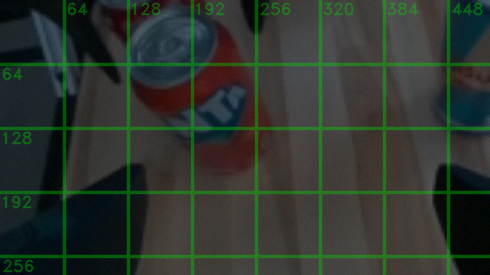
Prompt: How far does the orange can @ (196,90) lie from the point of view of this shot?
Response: 252 millimetres.

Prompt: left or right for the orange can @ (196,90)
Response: Left.

